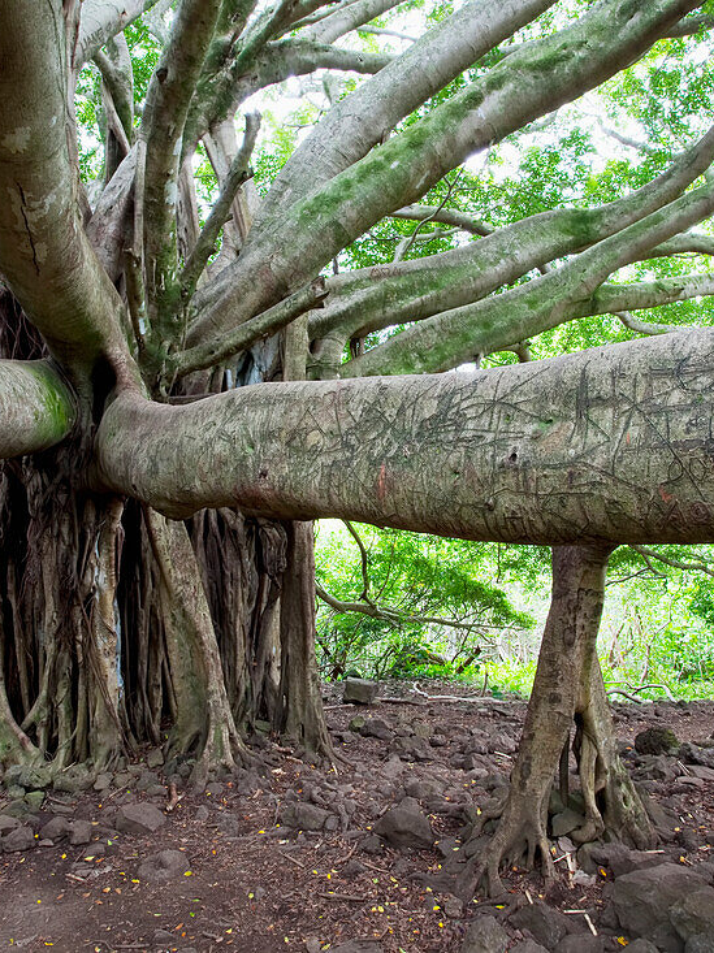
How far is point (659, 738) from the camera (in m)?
3.695
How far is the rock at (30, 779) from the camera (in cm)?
338.5
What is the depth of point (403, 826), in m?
2.807
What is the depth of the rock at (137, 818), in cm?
298.9
